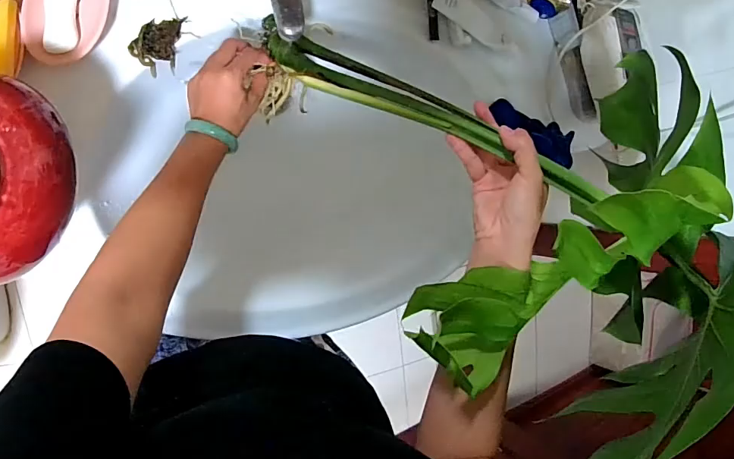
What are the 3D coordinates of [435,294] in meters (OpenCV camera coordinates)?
(0.059, 0.053, 0.387)

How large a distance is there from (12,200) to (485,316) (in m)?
0.39

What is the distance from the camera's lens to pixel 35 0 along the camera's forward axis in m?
0.40

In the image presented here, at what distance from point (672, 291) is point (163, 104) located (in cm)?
70.5

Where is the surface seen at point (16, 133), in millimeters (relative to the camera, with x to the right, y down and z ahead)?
(-283, -80, 298)

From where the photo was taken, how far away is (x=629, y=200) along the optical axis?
27.5 cm

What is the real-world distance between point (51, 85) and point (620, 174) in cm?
74.3

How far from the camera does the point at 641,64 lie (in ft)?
1.52

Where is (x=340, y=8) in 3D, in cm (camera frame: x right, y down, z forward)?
(-2.5, -30.8, 60.7)

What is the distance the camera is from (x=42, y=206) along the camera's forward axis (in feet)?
1.10

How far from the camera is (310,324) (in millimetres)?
566

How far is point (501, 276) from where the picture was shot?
387mm

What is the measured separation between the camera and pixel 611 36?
0.62 metres

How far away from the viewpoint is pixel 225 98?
477 millimetres

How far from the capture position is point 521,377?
72.90 inches
